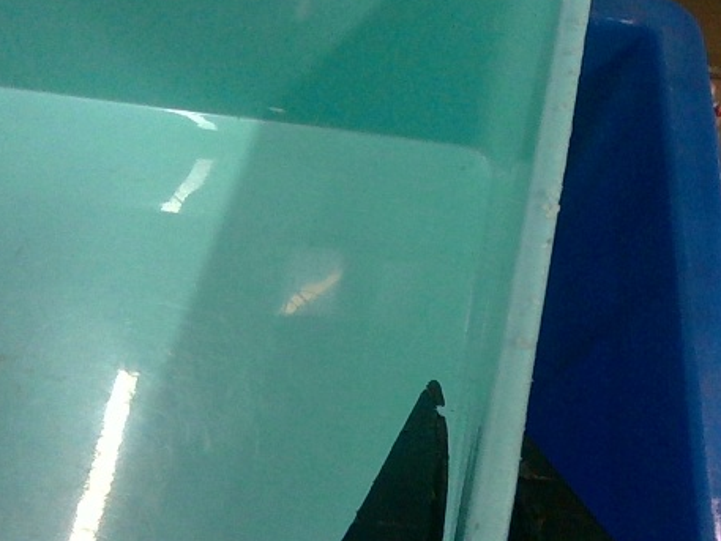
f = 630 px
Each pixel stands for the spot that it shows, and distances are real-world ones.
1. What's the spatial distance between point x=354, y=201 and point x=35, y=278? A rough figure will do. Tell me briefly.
They're about 4 in apart.
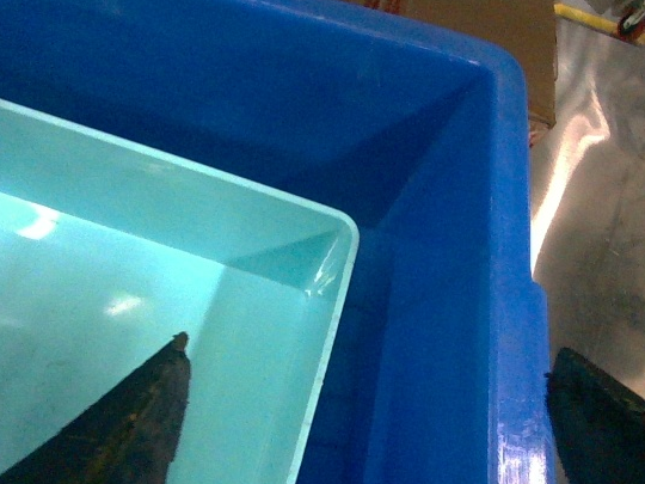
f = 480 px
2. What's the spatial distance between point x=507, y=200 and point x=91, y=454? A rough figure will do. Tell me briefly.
They're about 6 in apart.
